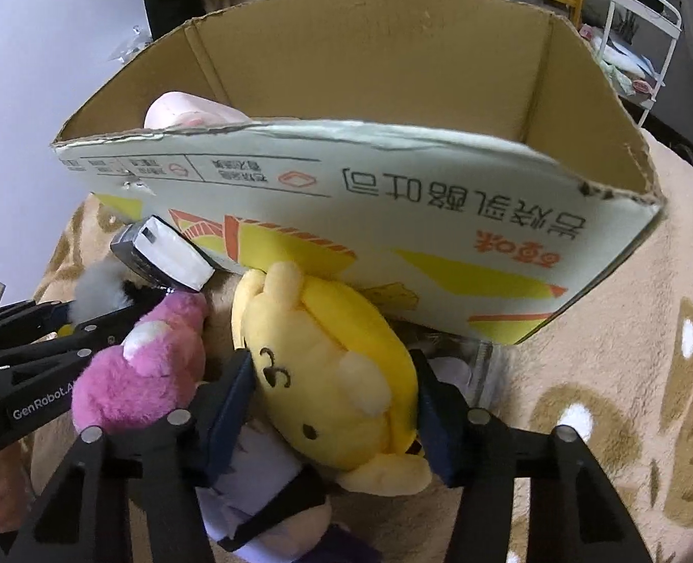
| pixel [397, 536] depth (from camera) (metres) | 0.12 |
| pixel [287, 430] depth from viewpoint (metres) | 0.10 |
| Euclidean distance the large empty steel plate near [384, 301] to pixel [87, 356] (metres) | No large empty steel plate visible |
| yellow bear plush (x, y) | [330, 365] |
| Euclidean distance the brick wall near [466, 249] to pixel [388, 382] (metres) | Not visible |
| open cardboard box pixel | [381, 202] |
